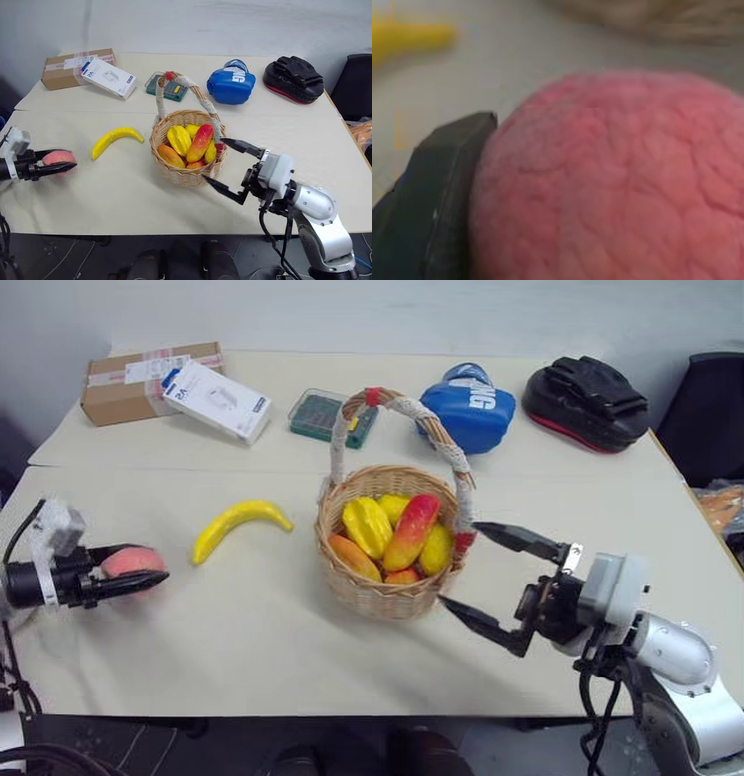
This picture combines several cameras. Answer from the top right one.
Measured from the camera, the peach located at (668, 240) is six centimetres away.
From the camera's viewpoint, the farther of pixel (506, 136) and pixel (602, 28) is pixel (602, 28).
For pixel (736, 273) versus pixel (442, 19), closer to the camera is pixel (736, 273).
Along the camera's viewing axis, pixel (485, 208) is seven centimetres out.
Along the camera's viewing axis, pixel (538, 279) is six centimetres out.
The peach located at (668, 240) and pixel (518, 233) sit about two centimetres from each other.
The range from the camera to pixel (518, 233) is six centimetres.
